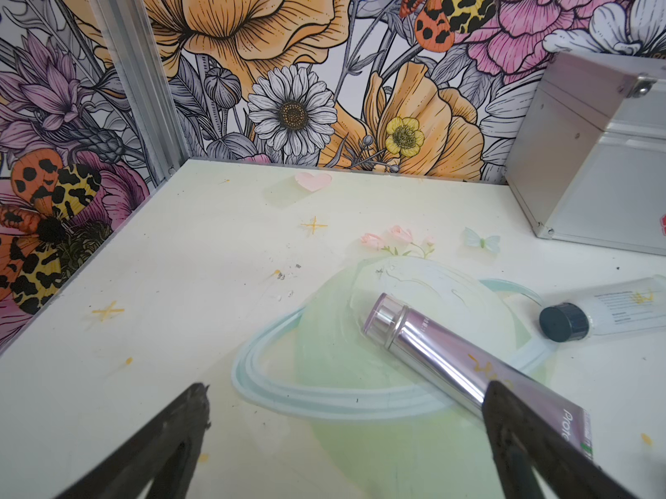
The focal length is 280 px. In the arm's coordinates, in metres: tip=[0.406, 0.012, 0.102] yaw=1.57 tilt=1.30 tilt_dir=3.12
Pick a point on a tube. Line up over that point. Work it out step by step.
Tube: at (453, 364)
Where the gripper would land: (340, 471)
Error right in the image ≈ 0.072 m
Error up in the image ≈ 0.049 m
Image right, in the arm's axes = (cos(yaw), sin(yaw)) = (cos(1.57), sin(1.57)) = (0.001, 1.000)
Image up, in the arm's axes = (-sin(yaw), cos(yaw)) = (-1.000, 0.001)
Move = error right × image right + error up × image up = 0.072 × (0.001, 1.000) + 0.049 × (-1.000, 0.001) = (-0.049, 0.072) m
Target = tip + move = (0.406, 0.012) + (-0.049, 0.072) = (0.357, 0.084) m
Length of the move = √((-0.049)² + 0.072²) = 0.087 m
Lined up to begin with (within 0.02 m)? 0.087 ≥ 0.02, so no
